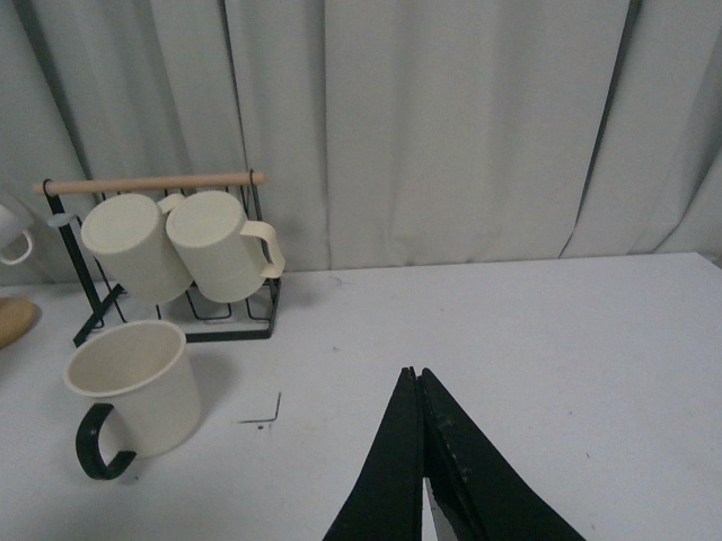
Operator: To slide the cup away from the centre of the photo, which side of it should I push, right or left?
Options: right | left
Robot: right
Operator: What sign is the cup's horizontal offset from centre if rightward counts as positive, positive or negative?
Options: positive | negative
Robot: negative
